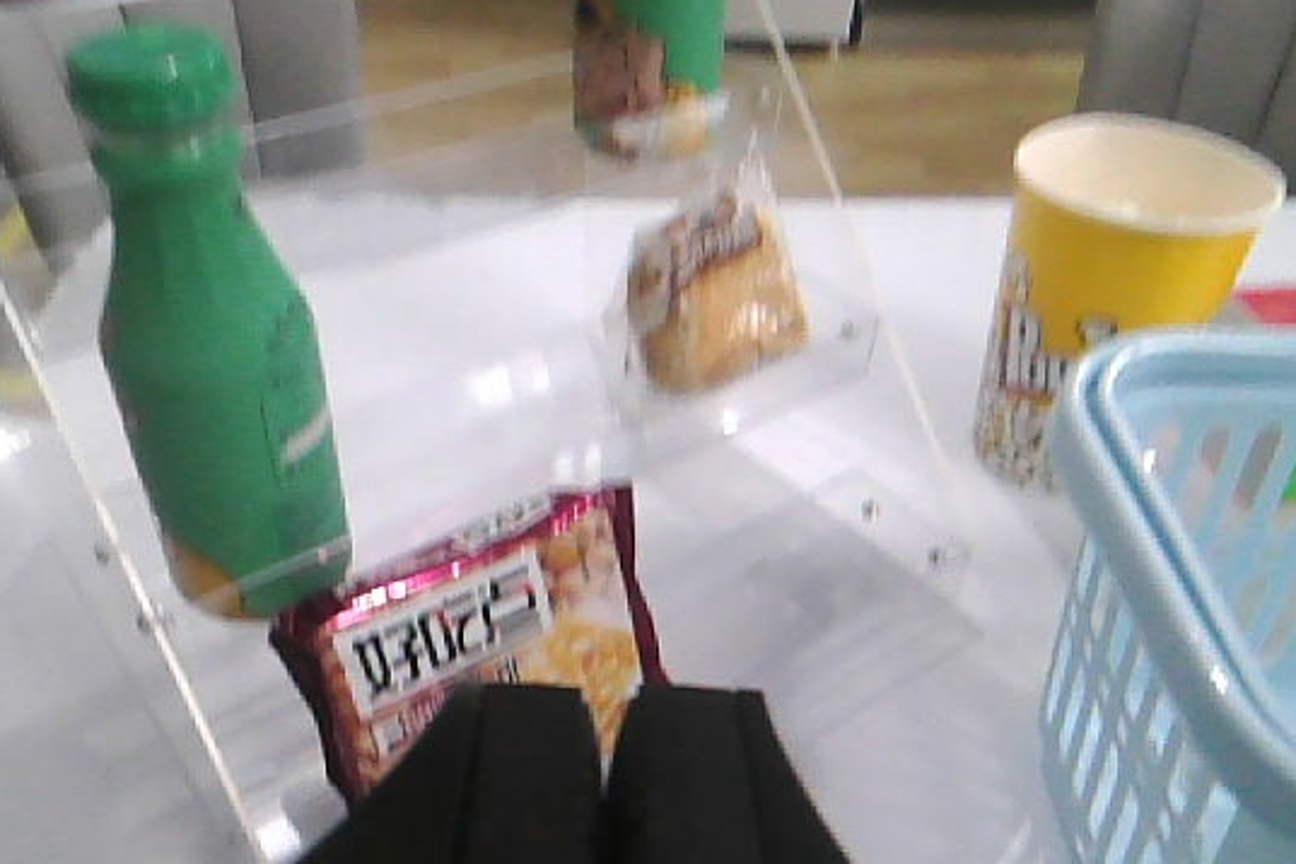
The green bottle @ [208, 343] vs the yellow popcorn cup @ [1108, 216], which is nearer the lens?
green bottle
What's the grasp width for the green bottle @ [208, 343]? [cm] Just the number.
6.2
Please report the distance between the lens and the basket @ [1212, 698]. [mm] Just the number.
302
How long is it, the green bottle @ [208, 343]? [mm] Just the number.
188
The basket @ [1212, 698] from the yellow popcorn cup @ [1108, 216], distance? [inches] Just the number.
11.5
